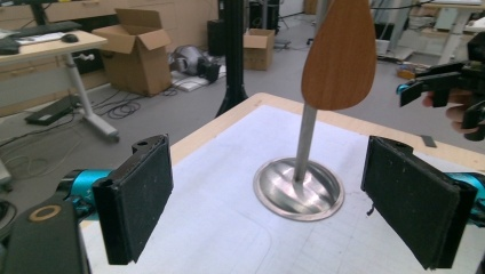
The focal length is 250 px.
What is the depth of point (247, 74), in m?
2.659
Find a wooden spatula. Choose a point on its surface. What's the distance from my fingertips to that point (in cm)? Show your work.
Where the fingertips would meet: at (263, 153), depth ≈ 11.4 cm
Wooden spatula: at (339, 70), depth ≈ 25.4 cm
Forward = object depth − fingertip depth = 25.4 − 11.4 = 14.0 cm
Right of the fingertips ≈ 8.9 cm
Down from the fingertips ≈ -7.6 cm
Distance = √(forward² + right² + down²) = √(14.0² + 8.9² + (-7.6)²) = 18.2 cm
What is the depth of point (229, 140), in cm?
52.8
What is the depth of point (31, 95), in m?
1.522
